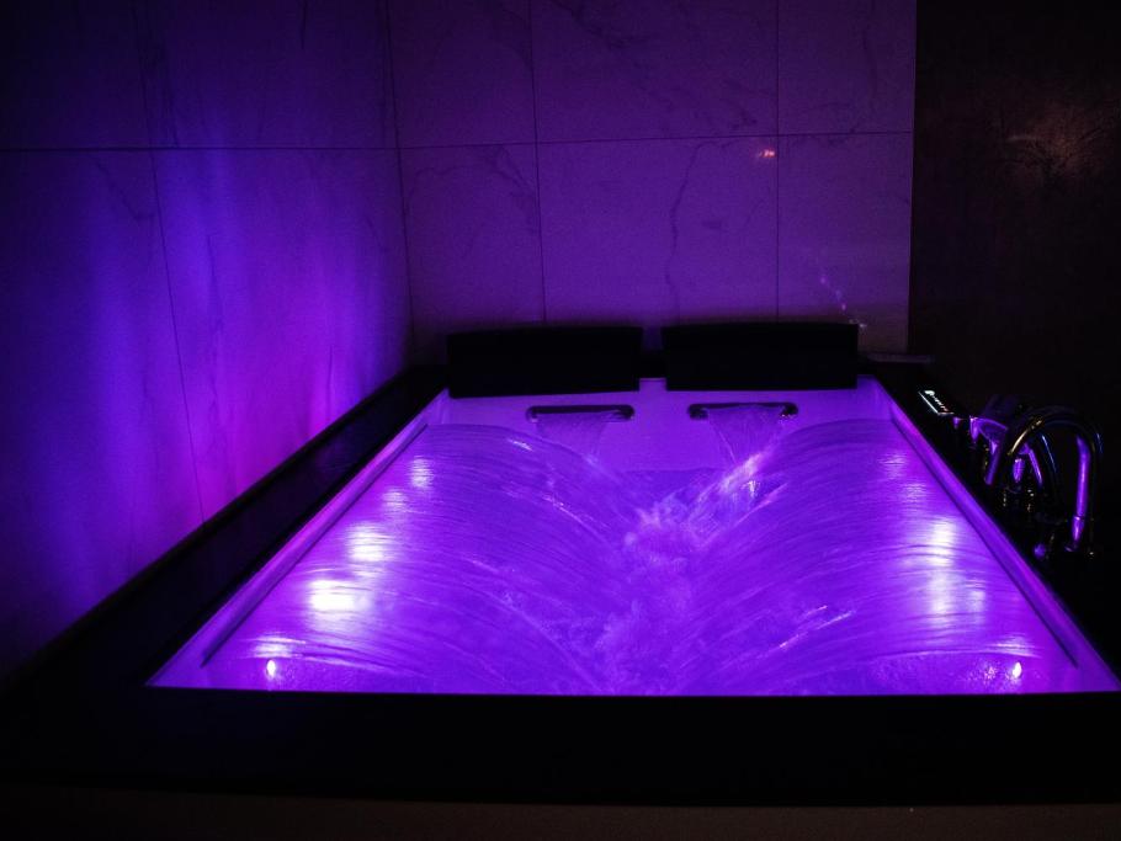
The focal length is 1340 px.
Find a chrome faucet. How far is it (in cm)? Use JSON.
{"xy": [1039, 451], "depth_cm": 177.2}
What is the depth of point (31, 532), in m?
1.568
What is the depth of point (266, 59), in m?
2.152
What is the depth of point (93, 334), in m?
1.672
